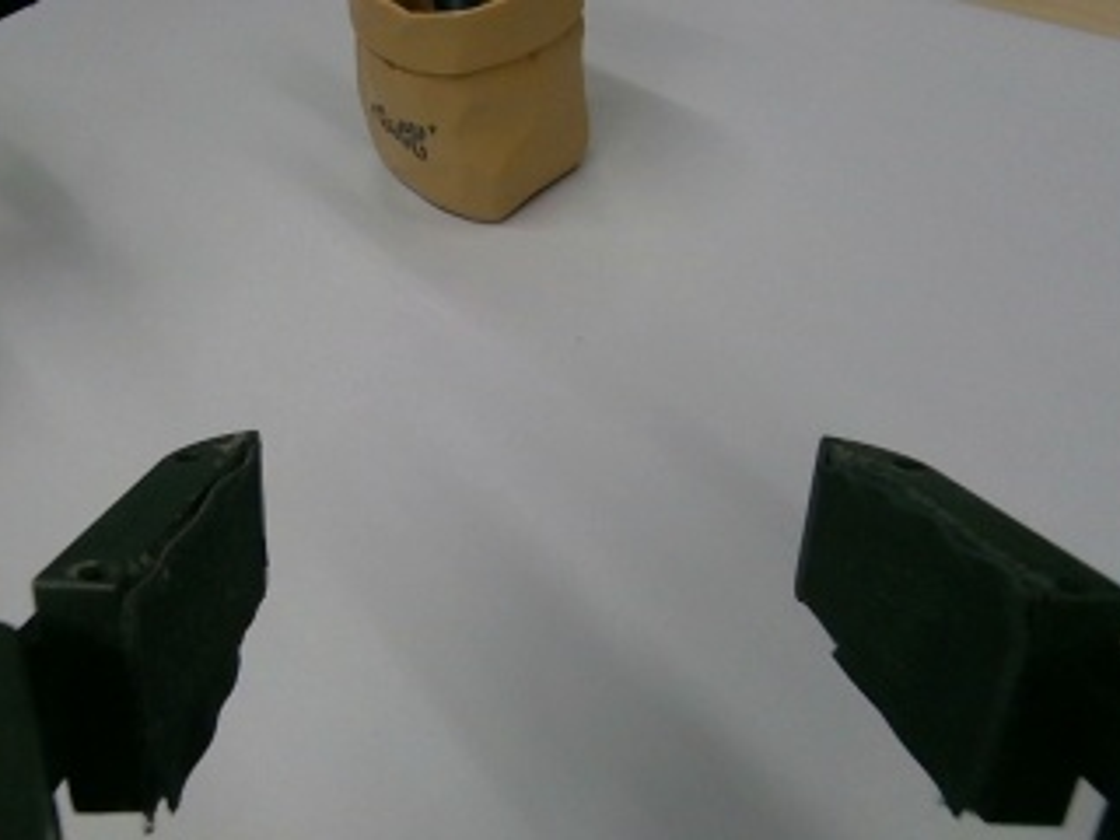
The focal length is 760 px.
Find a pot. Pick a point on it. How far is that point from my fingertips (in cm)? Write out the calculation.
Where the fingertips would meet: pixel (516, 478), depth ≈ 11.2 cm
Pot: pixel (470, 106), depth ≈ 23.4 cm
Forward = object depth - fingertip depth = 23.4 - 11.2 = 12.2 cm
Right of the fingertips ≈ -0.4 cm
Down from the fingertips ≈ -10.6 cm
Straight-line distance = sqrt(forward^2 + right^2 + down^2) = sqrt(12.2^2 + (-0.4)^2 + (-10.6)^2) = 16.2 cm
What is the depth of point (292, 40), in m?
0.375
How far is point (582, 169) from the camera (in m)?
0.278
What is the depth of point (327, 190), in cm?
30.1
